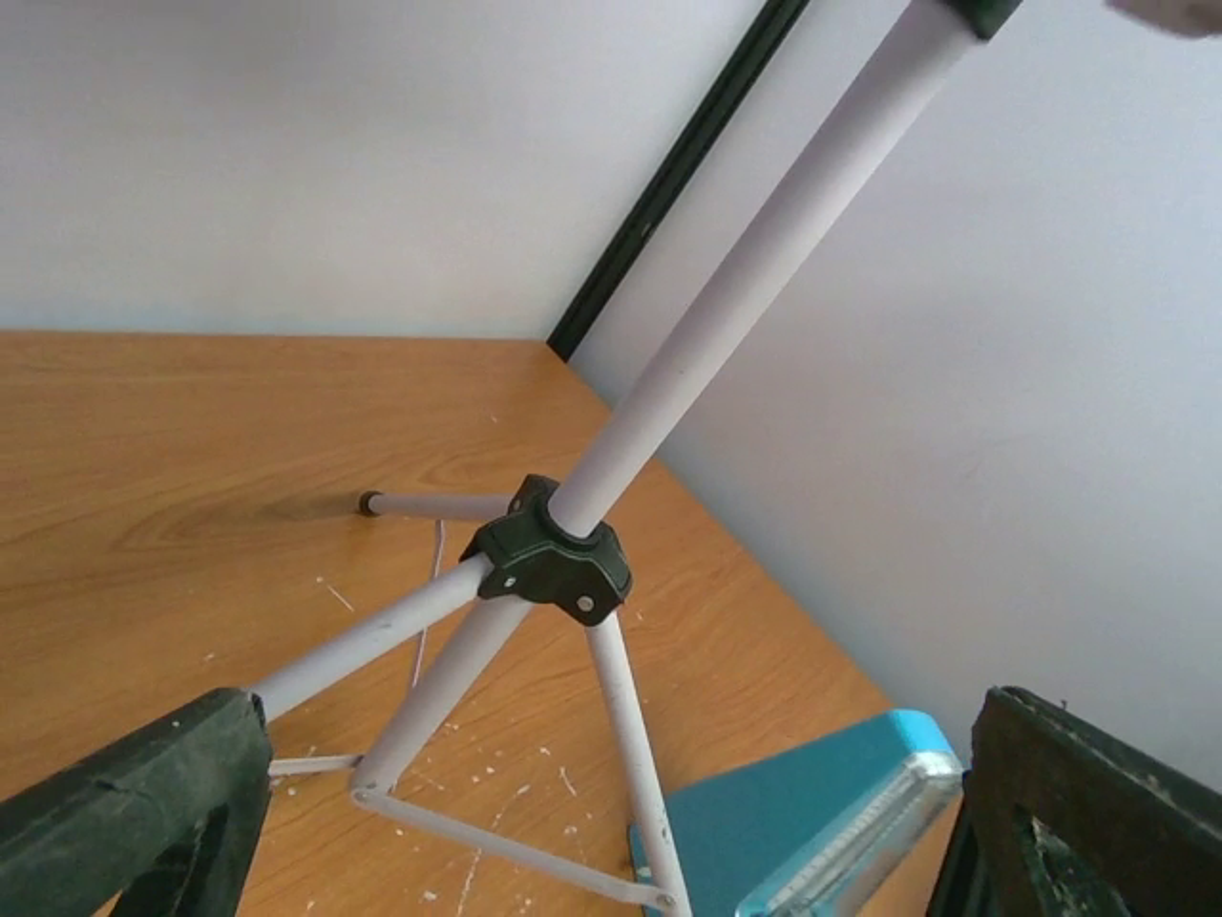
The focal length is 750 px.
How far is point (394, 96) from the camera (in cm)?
58.3
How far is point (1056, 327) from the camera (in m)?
0.706
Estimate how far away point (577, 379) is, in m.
0.954
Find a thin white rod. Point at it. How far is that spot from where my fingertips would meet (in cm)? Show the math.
Where the fingertips would meet: at (615, 734), depth ≈ 9.5 cm
Thin white rod: at (927, 39), depth ≈ 18.2 cm
Ahead = object depth - fingertip depth = 18.2 - 9.5 = 8.7 cm
Right of the fingertips ≈ 7.8 cm
Down from the fingertips ≈ -13.9 cm
Total distance = √(ahead² + right² + down²) = √(8.7² + 7.8² + (-13.9)²) = 18.2 cm
